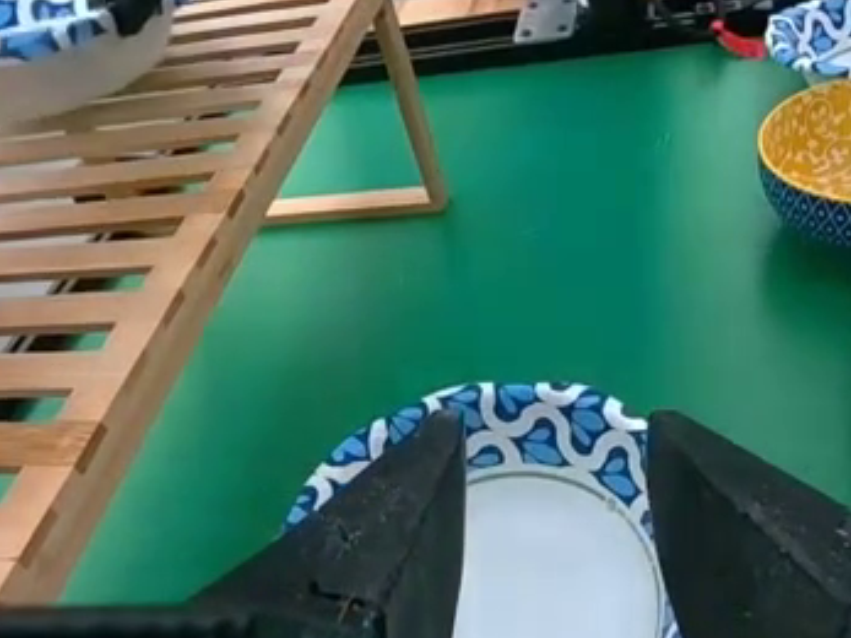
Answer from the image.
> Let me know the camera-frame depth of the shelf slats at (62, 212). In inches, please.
12.2
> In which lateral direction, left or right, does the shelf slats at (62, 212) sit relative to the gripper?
left
